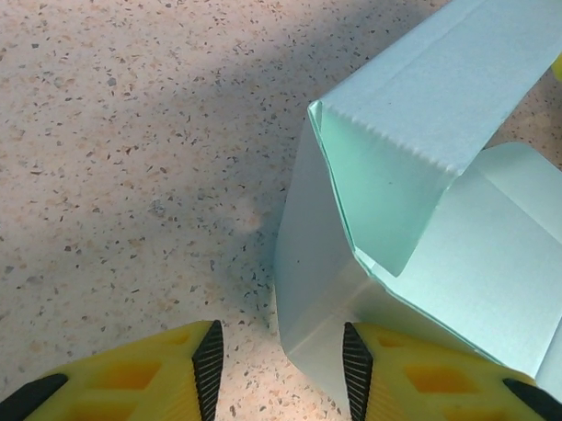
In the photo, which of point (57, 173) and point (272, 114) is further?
point (272, 114)

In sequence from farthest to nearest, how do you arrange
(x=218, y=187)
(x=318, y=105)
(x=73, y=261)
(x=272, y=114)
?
(x=272, y=114) > (x=218, y=187) > (x=73, y=261) > (x=318, y=105)

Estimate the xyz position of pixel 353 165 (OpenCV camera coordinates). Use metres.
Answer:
(0.019, -0.012, 0.095)

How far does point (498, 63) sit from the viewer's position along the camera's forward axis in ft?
0.33

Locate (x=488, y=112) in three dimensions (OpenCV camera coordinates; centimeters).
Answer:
(5.4, -2.5, 9.2)

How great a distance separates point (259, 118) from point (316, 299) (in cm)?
12.4

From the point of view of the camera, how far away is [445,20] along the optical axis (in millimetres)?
112

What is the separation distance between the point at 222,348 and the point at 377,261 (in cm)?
5.3

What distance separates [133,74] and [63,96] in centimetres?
3.5

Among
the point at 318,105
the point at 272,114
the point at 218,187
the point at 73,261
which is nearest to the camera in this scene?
the point at 318,105

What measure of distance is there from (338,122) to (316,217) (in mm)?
27

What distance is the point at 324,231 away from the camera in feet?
0.32

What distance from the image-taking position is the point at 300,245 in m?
0.12

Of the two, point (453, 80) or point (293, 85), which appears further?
point (293, 85)

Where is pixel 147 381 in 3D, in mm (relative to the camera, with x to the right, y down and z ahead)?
(-26, 33, 69)

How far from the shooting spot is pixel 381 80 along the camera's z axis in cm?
9.7

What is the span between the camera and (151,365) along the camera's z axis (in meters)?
0.07

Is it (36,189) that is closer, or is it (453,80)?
(453,80)

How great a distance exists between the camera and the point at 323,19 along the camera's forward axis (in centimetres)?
24.0

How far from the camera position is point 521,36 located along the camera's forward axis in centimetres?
10.9

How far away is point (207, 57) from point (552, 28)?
15.9 cm

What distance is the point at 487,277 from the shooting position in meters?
0.21
